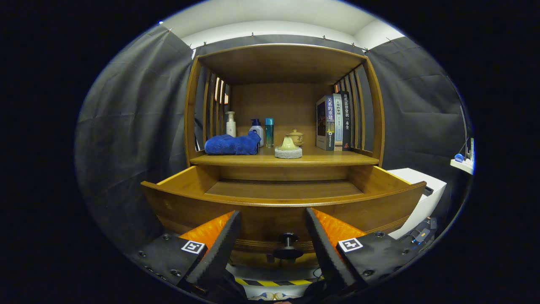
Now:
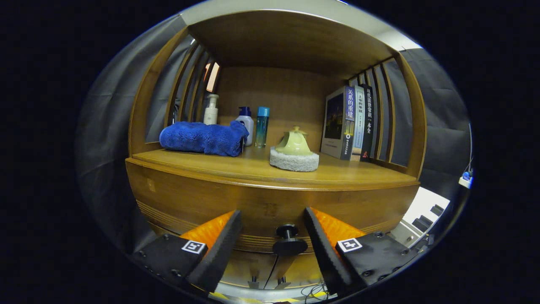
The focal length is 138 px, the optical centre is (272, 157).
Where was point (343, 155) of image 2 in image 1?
[328, 147]
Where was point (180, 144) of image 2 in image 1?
[220, 150]
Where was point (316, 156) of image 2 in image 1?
[299, 150]
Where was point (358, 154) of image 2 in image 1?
[340, 146]
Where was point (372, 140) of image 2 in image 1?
[351, 134]
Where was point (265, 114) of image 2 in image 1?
[270, 123]
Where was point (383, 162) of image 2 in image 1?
[359, 150]
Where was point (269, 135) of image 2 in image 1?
[275, 137]
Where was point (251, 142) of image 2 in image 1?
[263, 144]
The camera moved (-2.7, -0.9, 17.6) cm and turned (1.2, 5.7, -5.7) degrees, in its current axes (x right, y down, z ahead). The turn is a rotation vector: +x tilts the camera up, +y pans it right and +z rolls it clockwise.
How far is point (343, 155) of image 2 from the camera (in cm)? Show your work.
Match in image 1: (328, 147)
Lens distortion: too large to triangulate
Estimated depth ≈ 34.2 cm
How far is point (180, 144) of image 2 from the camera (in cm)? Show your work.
Match in image 1: (220, 150)
Lens distortion: too large to triangulate
Estimated depth ≈ 21.7 cm
